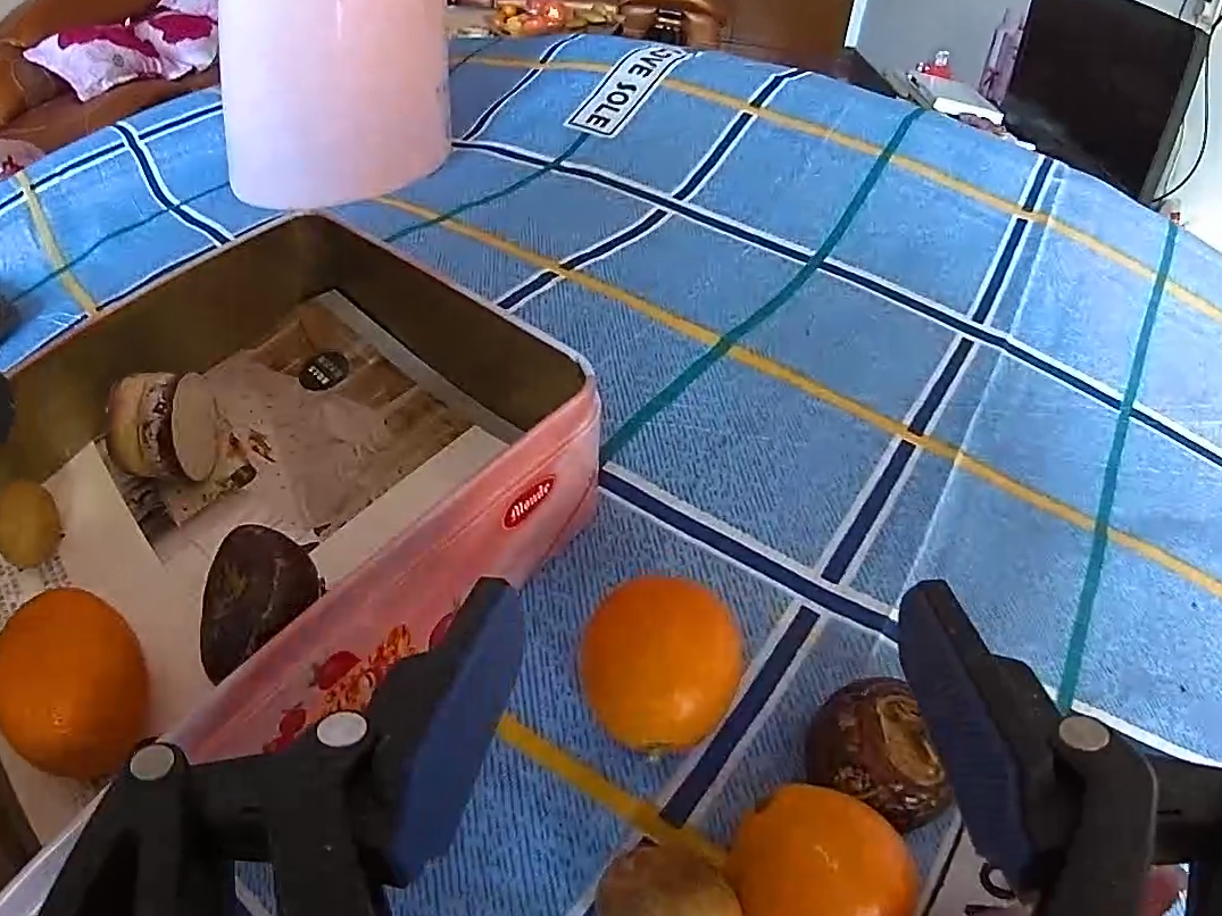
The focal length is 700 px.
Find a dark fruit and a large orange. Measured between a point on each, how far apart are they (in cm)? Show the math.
Dark fruit: pixel (259, 577), depth ≈ 12.7 cm
Large orange: pixel (664, 649), depth ≈ 13.9 cm
Gap across the image ≈ 9.0 cm
Depth gap = 13.9 − 12.7 = 1.2 cm
Total distance = √(gap across the image² + depth gap²) = √(9.0² + 1.2²) = 9.1 cm
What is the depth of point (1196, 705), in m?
0.166
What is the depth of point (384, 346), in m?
0.230
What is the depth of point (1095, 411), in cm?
26.4
